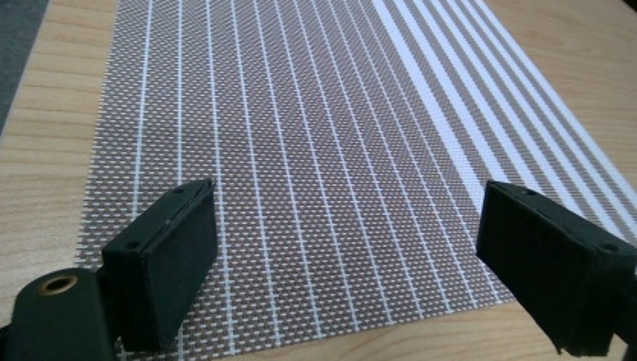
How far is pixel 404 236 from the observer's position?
0.133 m

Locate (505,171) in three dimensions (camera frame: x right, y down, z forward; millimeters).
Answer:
(105, -5, 186)

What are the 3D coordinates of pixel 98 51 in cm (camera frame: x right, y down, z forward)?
(-8.4, -4.9, 12.5)

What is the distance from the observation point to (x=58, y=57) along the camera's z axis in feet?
0.385

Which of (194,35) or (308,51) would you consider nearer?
(194,35)

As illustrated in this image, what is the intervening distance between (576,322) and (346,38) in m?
0.179

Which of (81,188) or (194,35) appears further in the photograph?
(194,35)

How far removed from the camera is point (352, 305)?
0.359 ft

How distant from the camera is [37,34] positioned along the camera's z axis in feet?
0.391

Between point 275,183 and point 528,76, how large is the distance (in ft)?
0.862

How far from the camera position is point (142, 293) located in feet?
0.201

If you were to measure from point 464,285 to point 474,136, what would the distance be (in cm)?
9.8

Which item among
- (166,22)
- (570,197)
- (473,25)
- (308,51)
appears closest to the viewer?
(166,22)

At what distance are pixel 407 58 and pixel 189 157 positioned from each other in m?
0.159

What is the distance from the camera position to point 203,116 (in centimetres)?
12.7

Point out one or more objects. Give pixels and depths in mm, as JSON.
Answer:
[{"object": "placemat", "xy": [300, 111], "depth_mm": 149}]

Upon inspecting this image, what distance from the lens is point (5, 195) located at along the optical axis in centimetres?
8.9

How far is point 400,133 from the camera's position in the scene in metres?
0.168
